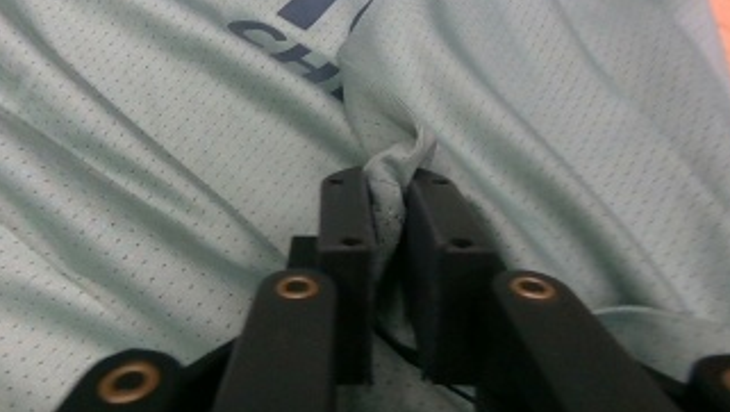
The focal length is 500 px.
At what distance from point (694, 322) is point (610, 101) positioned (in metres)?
0.060

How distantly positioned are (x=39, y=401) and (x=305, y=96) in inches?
3.13

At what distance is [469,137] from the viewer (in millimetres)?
114

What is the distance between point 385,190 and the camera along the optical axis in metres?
0.098

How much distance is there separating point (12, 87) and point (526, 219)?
0.381 feet

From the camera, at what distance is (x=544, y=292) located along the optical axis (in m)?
0.072

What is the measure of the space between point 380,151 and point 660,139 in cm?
6.8

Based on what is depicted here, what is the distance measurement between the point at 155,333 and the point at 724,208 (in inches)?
4.57

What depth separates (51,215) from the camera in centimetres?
9.0

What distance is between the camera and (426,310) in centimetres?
8.2

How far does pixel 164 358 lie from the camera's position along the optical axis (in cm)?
6.1

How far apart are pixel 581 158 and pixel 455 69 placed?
1.42 inches

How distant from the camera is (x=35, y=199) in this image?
9.1 cm

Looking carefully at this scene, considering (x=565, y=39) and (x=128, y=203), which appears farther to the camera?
(x=565, y=39)

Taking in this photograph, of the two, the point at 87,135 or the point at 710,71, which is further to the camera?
the point at 710,71

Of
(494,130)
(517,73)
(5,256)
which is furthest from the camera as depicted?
(517,73)

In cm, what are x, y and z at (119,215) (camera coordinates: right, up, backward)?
(-4.7, -0.2, -9.2)

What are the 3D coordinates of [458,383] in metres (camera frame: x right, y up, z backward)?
(0.015, -0.028, -0.081)

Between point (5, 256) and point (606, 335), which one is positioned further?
point (5, 256)

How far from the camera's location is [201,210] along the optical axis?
0.312 feet

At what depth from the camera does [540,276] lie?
75 mm

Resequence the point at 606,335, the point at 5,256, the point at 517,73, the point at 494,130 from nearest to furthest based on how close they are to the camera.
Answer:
the point at 606,335, the point at 5,256, the point at 494,130, the point at 517,73

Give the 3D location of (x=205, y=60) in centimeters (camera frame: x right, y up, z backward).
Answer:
(-4.0, 3.6, -11.9)
